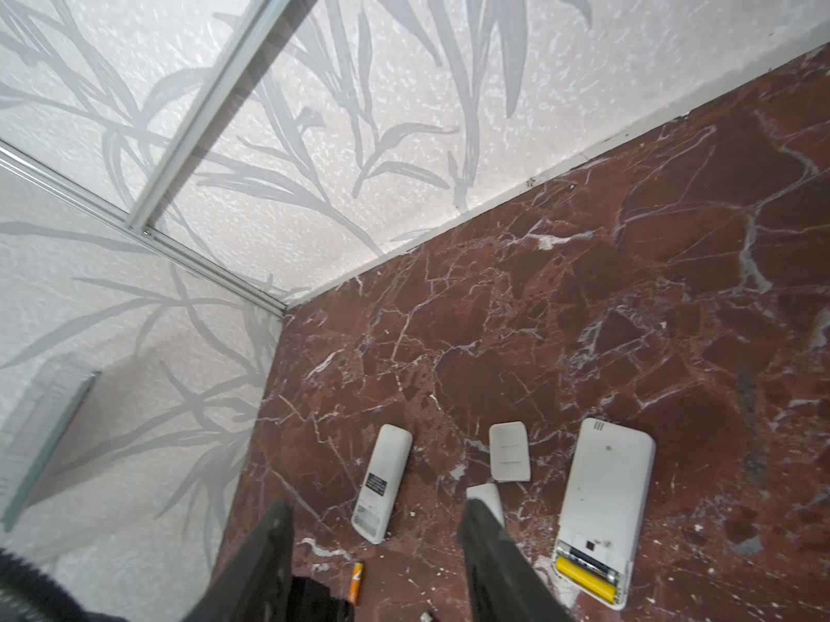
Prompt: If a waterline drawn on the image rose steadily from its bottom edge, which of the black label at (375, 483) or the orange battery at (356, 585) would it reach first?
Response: the orange battery

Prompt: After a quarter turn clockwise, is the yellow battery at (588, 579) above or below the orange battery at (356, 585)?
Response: below

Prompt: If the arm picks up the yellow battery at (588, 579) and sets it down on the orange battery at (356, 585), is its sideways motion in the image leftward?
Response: yes

